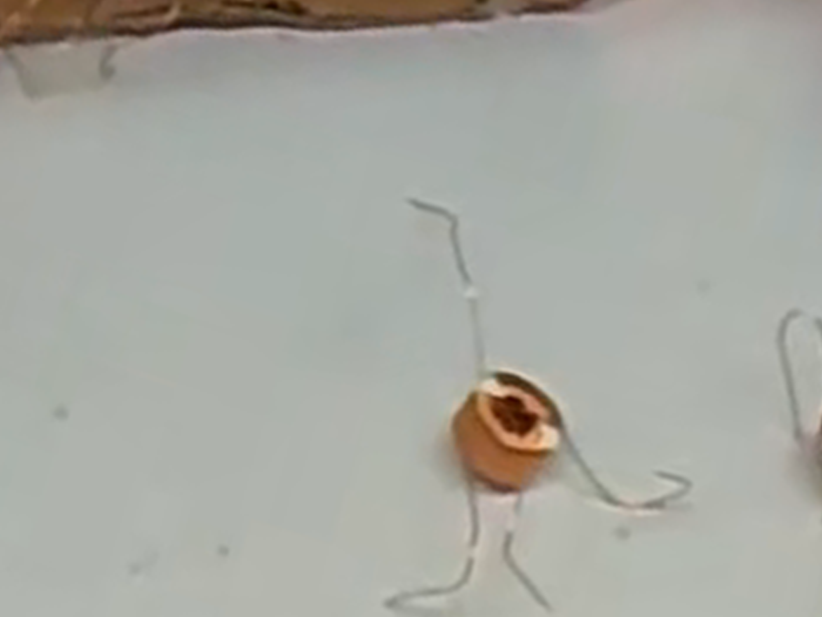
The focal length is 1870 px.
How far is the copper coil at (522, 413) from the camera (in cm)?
44.2
